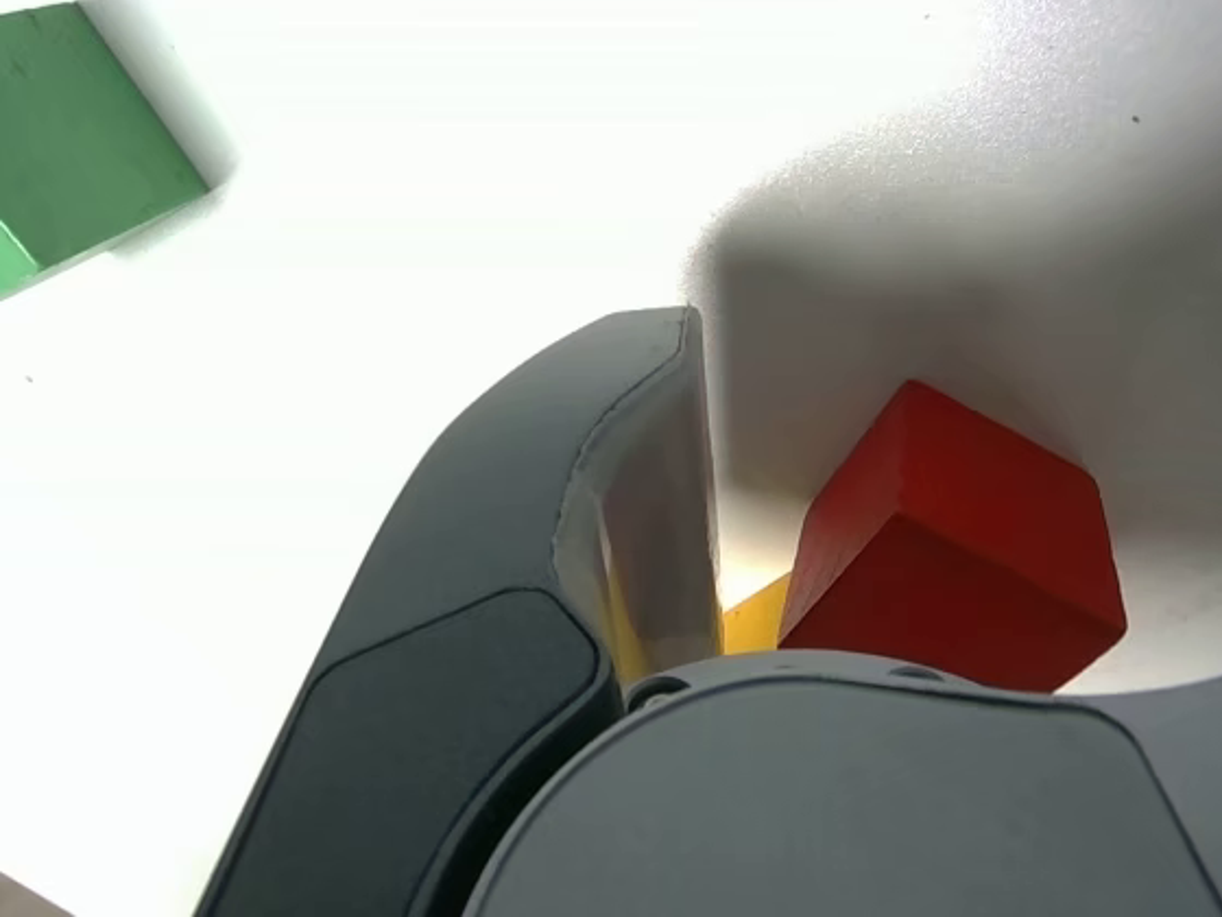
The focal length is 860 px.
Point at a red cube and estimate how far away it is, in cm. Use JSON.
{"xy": [952, 555], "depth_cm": 12.8}
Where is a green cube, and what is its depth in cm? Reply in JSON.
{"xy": [94, 164], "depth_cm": 15.6}
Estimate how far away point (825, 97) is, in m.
0.13
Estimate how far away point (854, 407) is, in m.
0.16
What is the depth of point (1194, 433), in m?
0.15
